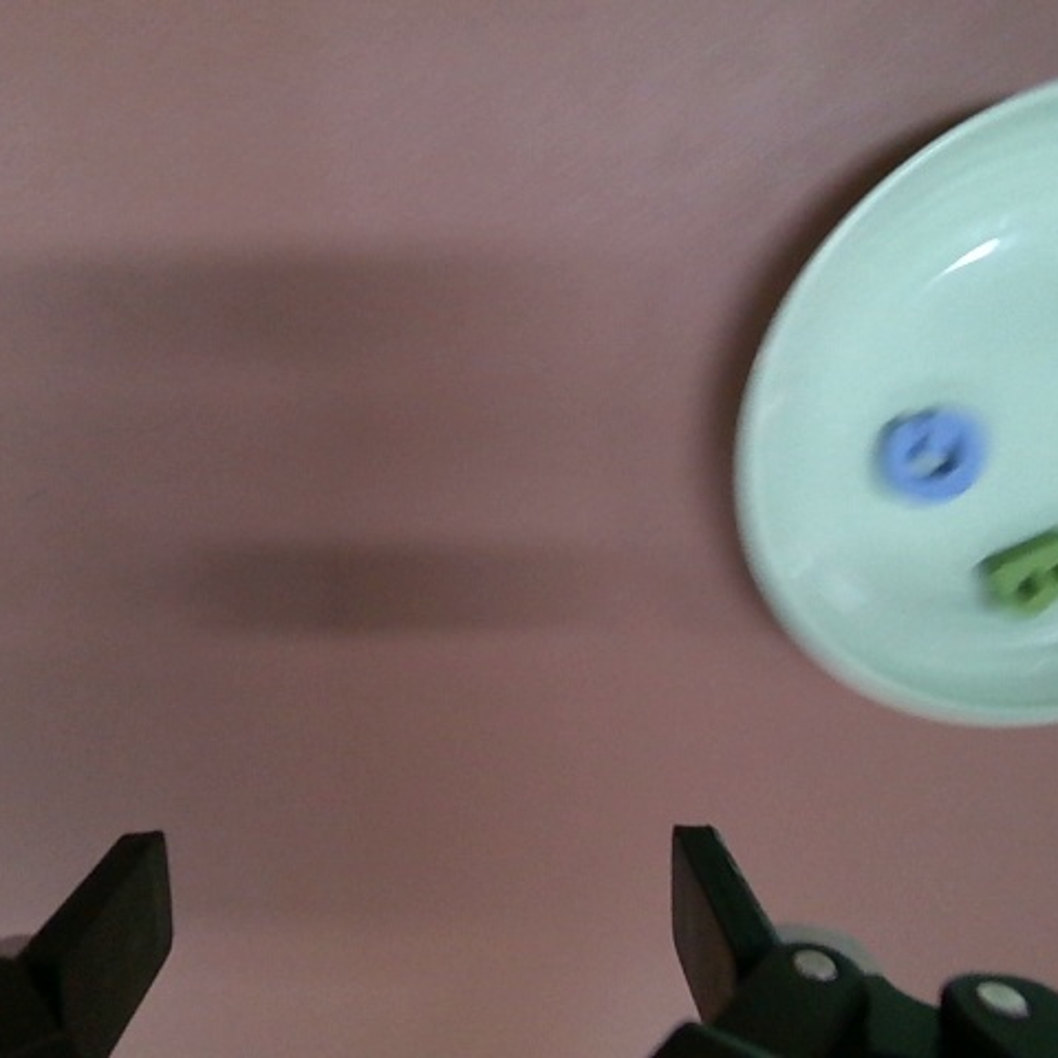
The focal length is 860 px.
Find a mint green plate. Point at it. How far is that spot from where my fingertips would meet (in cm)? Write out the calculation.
Where the fingertips would meet: pixel (420, 843), depth ≈ 16.4 cm
Mint green plate: pixel (997, 285), depth ≈ 26.0 cm
Ahead = object depth - fingertip depth = 26.0 - 16.4 = 9.6 cm
Right of the fingertips ≈ 17.1 cm
Down from the fingertips ≈ -13.6 cm
Straight-line distance = √(ahead² + right² + down²) = √(9.6² + 17.1² + (-13.6)²) = 23.9 cm
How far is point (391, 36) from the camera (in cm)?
24.4
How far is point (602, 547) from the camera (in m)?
0.298
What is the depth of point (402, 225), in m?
0.262
